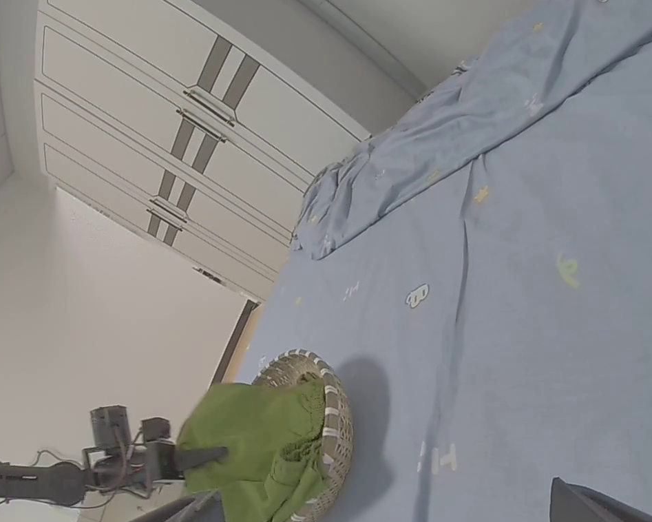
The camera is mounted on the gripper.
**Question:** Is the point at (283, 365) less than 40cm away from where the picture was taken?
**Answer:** No.

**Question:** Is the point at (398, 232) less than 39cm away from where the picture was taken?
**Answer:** No.

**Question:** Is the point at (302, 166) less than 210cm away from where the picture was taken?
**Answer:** Yes.

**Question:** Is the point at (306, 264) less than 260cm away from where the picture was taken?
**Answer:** Yes.

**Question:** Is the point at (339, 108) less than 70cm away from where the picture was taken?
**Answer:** No.

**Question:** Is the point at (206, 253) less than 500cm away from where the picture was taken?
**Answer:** Yes.

